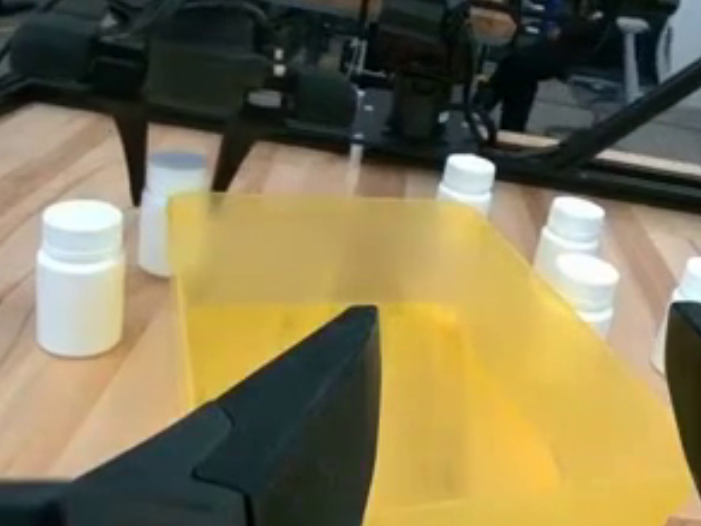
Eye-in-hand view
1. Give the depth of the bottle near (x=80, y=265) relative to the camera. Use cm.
36.4 cm.
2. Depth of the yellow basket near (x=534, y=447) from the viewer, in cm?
38.8 cm.
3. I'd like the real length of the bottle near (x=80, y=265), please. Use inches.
3.1 in.
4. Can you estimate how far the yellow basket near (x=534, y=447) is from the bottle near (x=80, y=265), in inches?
9.3 in.
